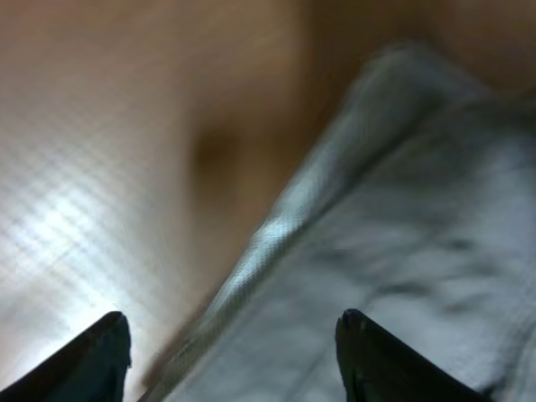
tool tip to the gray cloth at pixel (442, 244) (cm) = 12.4
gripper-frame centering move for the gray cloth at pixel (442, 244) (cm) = 9.8 right; 2.1 down
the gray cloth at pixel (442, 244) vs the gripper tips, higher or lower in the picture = higher
